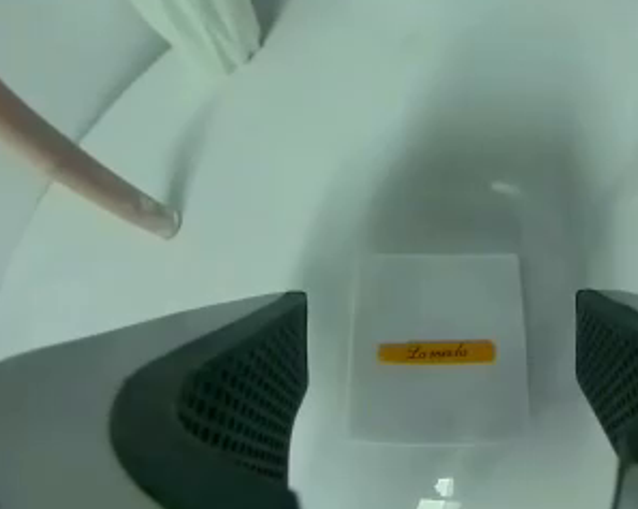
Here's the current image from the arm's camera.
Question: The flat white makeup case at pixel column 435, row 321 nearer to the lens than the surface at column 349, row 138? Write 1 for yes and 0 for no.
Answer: 1

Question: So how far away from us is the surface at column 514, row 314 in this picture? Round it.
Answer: ~12 centimetres

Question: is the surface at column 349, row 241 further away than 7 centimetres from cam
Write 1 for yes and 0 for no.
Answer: 1

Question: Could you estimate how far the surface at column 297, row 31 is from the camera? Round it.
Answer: ~20 centimetres

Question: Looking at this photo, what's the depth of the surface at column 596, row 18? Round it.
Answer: ~13 centimetres

